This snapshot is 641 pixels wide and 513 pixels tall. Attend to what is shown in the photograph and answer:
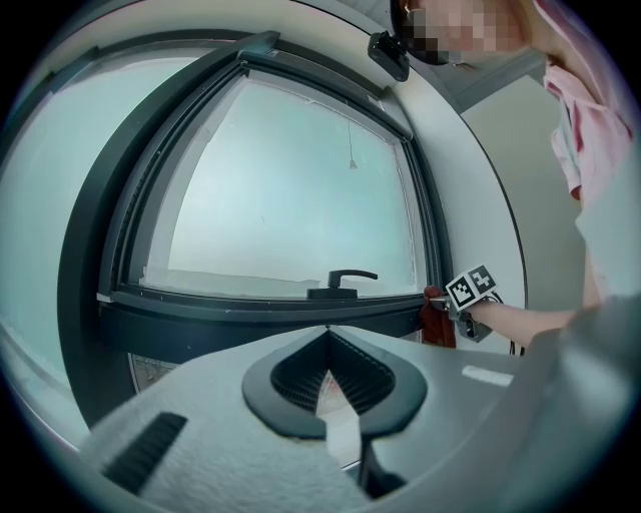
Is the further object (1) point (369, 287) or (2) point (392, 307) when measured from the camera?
(1) point (369, 287)

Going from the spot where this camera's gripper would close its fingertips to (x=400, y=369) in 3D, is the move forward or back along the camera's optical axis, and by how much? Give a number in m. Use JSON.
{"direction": "back", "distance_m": 0.055}

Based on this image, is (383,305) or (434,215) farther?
(434,215)

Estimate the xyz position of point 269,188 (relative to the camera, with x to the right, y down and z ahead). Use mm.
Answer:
(-128, -153, 325)

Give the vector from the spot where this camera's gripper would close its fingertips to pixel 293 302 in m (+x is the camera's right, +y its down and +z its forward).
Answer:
(-0.062, 0.030, 0.146)

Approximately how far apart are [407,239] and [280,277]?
48.2 cm

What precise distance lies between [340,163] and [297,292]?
16.15 inches

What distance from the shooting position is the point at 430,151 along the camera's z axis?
0.56 meters

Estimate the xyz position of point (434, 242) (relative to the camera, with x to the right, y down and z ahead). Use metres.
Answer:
(0.396, -0.042, 0.479)

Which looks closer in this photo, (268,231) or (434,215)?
(268,231)

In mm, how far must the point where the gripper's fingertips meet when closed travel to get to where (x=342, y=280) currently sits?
262

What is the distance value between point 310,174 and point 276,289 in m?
0.31

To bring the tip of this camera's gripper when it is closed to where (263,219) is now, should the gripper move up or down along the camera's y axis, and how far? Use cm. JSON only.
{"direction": "up", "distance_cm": 12.8}

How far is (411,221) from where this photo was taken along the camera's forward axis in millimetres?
563

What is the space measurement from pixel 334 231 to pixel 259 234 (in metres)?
0.18

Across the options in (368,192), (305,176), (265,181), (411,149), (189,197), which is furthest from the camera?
(411,149)

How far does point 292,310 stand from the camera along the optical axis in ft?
0.79

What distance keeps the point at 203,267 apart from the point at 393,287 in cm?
50.0

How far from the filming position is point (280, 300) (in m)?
0.25

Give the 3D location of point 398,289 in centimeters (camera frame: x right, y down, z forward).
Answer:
(24.3, 11.5, 46.7)

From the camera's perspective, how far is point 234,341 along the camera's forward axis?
18.7 cm

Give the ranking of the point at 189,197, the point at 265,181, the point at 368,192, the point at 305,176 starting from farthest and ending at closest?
1. the point at 368,192
2. the point at 305,176
3. the point at 265,181
4. the point at 189,197

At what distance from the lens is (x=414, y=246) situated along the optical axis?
54.2cm

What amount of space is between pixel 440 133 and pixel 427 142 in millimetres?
81

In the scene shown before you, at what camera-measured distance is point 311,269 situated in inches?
13.32

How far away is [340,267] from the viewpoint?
37.4 centimetres

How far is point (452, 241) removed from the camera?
482 mm
